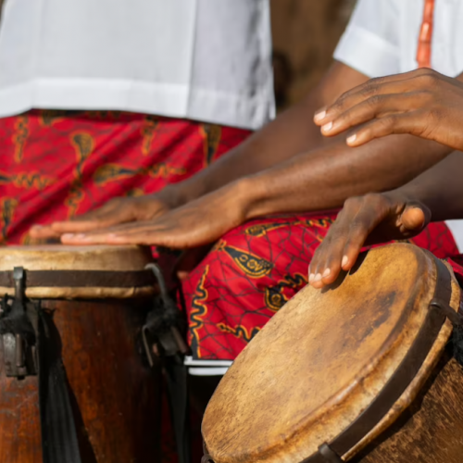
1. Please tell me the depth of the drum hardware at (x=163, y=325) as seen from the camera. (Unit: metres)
Approximately 1.22 m
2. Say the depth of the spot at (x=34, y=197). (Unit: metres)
Approximately 1.54 m
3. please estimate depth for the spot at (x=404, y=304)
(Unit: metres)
Approximately 0.94 m
